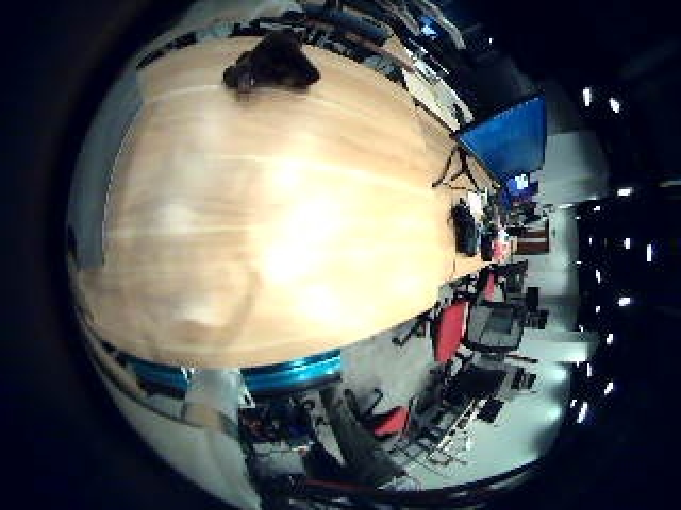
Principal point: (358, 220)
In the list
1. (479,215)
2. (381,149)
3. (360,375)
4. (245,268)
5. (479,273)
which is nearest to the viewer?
(245,268)

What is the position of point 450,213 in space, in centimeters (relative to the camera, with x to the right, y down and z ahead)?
(38.1, -7.7, 58.0)

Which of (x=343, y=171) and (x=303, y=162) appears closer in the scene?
(x=303, y=162)

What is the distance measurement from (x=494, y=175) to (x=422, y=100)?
0.601 m

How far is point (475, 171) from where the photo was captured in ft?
2.863

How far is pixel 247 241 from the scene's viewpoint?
0.198 metres

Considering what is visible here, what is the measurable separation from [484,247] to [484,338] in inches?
74.82

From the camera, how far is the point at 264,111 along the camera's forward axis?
0.215 m

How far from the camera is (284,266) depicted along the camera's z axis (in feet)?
0.724

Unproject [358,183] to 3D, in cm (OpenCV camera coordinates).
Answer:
(0.7, -9.5, 30.2)

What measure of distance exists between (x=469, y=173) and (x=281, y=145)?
93.1 centimetres

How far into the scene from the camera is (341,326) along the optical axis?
25.8 cm

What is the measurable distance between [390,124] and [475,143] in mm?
360

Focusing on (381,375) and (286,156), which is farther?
(381,375)

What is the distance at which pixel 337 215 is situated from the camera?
0.897 ft

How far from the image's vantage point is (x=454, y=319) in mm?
985

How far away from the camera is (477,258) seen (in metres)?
0.740

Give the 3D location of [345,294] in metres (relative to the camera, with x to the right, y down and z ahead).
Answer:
(-0.016, 0.107, 0.268)

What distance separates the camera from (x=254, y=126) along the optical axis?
0.675ft

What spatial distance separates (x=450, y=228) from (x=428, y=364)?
2.077 m

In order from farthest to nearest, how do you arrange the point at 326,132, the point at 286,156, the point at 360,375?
the point at 360,375, the point at 326,132, the point at 286,156

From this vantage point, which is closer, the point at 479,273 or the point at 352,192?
the point at 352,192

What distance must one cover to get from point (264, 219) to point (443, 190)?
61.8 cm
